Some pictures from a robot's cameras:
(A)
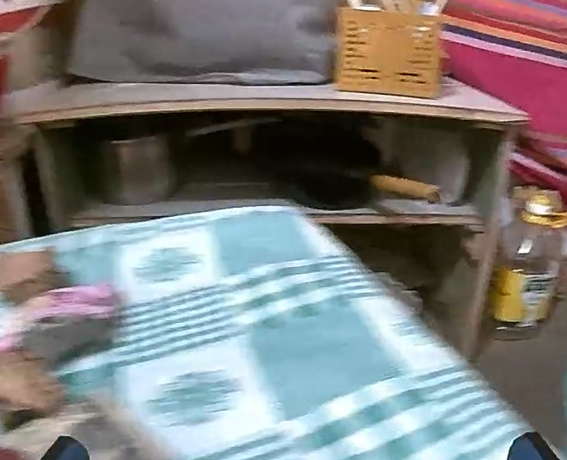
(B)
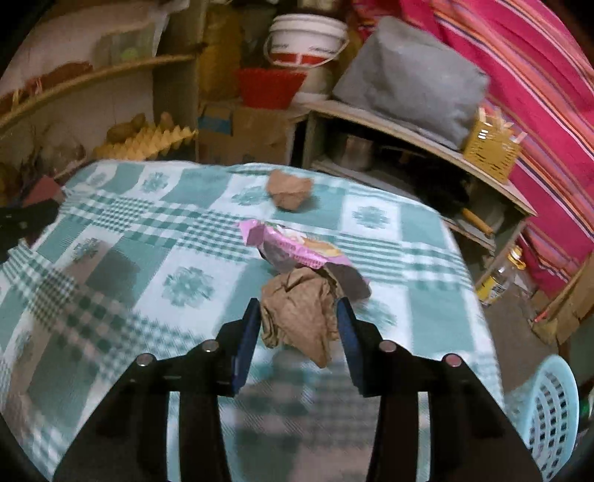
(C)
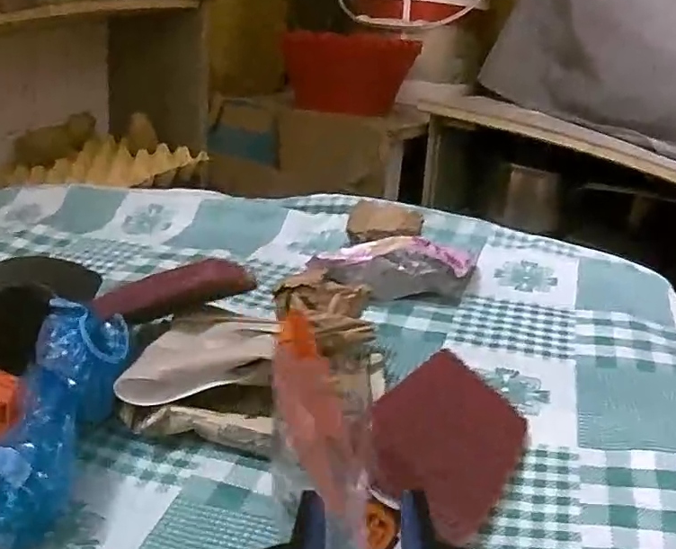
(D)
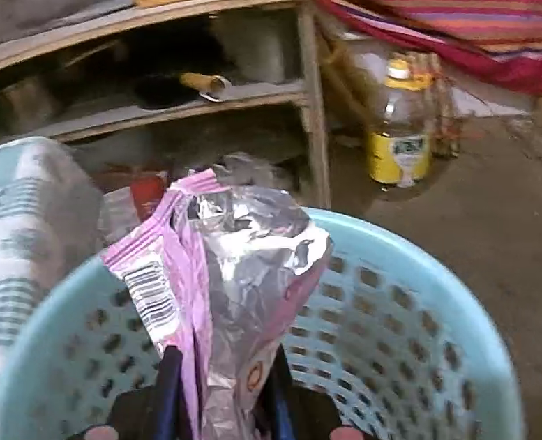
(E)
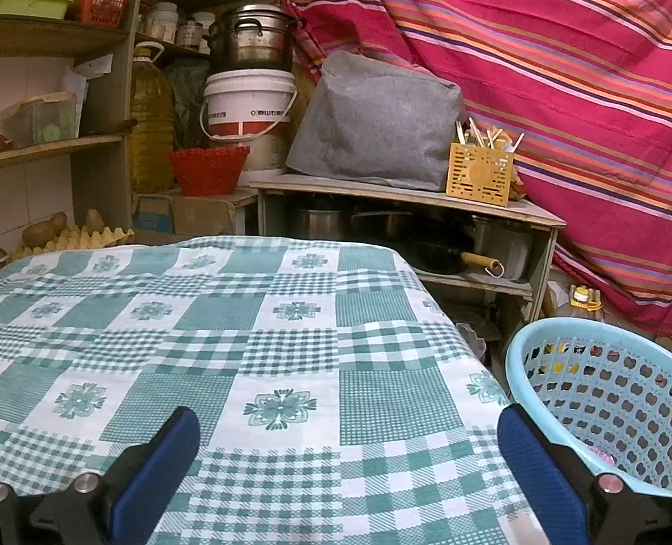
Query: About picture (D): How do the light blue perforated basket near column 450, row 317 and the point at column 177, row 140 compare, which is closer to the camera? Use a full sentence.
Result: The nearer to the camera, of the light blue perforated basket near column 450, row 317 and the point at column 177, row 140, is the light blue perforated basket near column 450, row 317.
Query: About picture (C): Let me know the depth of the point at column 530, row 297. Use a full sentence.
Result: The point at column 530, row 297 has a depth from the camera of 0.380 metres.
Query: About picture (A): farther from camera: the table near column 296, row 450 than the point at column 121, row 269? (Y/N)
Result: N
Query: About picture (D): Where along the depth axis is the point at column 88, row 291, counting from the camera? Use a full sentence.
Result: Seen from the camera, the point at column 88, row 291 lies at a depth of 0.232 metres.
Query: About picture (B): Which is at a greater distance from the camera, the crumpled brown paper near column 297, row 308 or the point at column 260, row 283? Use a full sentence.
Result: Between the crumpled brown paper near column 297, row 308 and the point at column 260, row 283, the greater distance from the camera belongs to the point at column 260, row 283.
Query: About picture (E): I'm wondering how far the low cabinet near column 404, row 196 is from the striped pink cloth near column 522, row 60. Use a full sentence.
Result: The striped pink cloth near column 522, row 60 and the low cabinet near column 404, row 196 are 0.693 metres apart.
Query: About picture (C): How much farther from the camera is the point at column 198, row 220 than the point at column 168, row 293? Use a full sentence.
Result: Seen from the camera, the point at column 198, row 220 lies further off than the point at column 168, row 293 by about 0.211 metres.
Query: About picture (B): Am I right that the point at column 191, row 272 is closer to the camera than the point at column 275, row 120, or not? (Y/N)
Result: Y
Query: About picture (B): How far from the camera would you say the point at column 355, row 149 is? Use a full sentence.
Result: The point at column 355, row 149 lies at roughly 0.691 metres from the camera.
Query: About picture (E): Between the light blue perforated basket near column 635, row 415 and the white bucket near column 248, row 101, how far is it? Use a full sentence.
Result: The distance from the white bucket near column 248, row 101 to the light blue perforated basket near column 635, row 415 is 1.151 metres.
